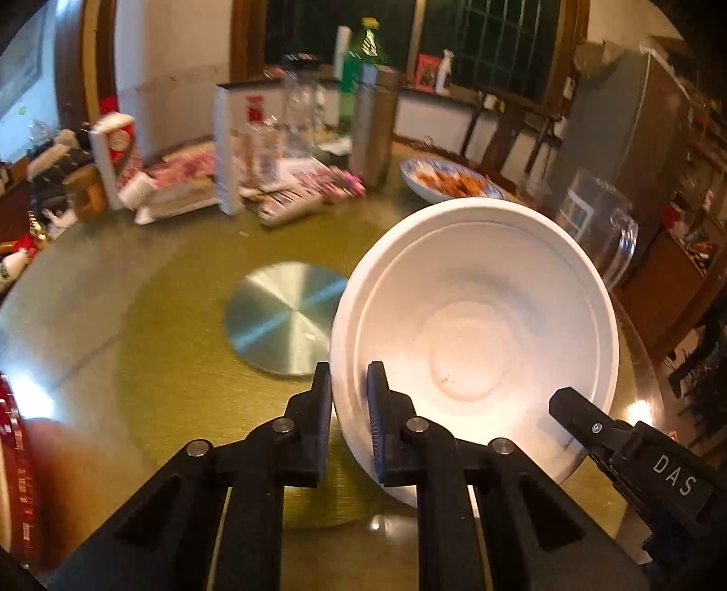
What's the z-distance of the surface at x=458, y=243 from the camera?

0.153 m.

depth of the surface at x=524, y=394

0.146 m.

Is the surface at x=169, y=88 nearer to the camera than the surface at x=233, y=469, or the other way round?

The surface at x=233, y=469.

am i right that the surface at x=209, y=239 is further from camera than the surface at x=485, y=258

Yes.

